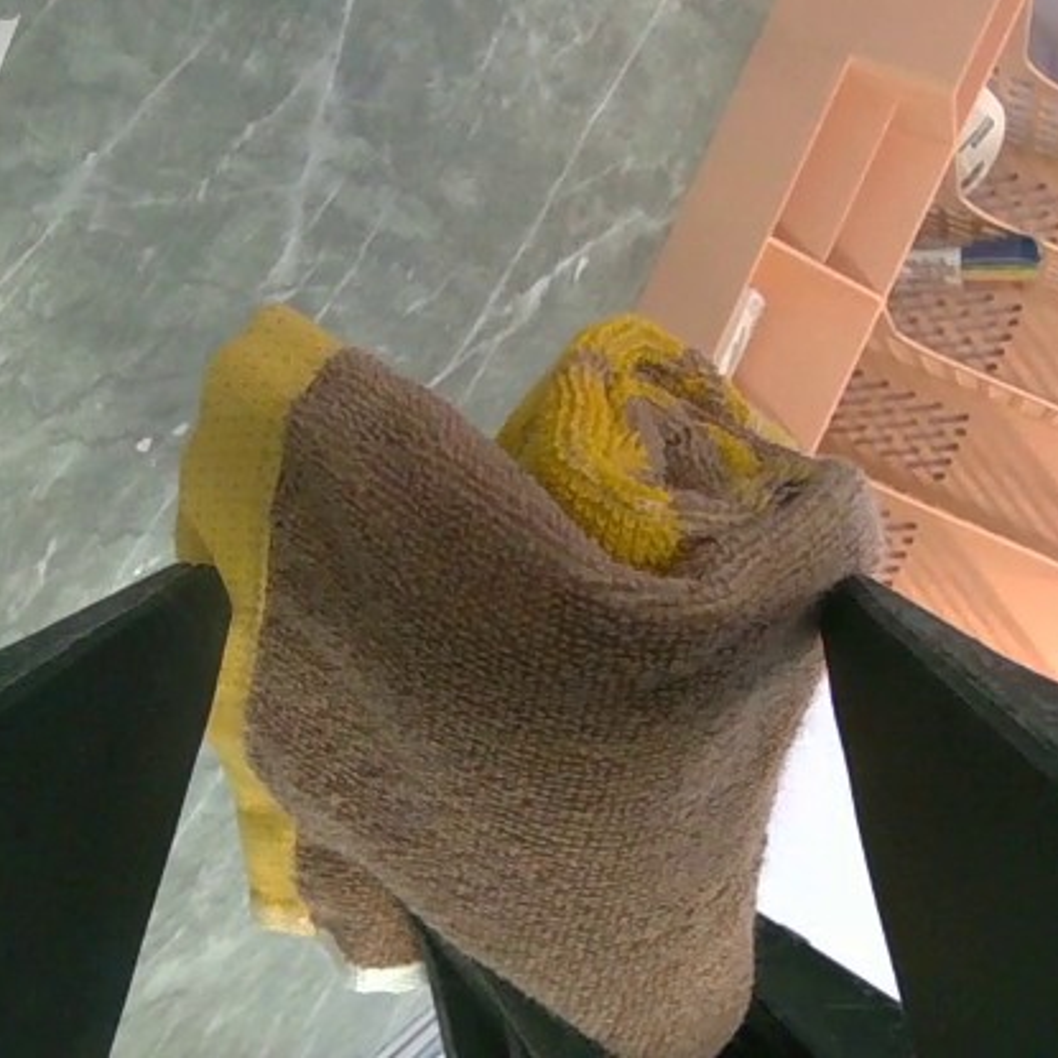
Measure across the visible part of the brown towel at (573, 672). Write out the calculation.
True size ≈ 7.7 cm
Edge pixels: (232, 575), (791, 734)
Apparent size = √((791 − 232)² + (734 − 575)²) = 581 px
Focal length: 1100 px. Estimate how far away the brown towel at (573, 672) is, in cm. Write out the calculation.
Distance from the camera = focal length × true size / apparent size = 1100 × 7.7 / 581 = 14.6 cm
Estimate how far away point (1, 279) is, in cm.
19.7
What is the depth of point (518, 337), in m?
0.396
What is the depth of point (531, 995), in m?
0.158
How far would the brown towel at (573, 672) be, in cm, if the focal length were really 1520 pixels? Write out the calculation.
Distance from the camera = focal length × true size / apparent size = 1520 × 7.7 / 581 = 20.1 cm
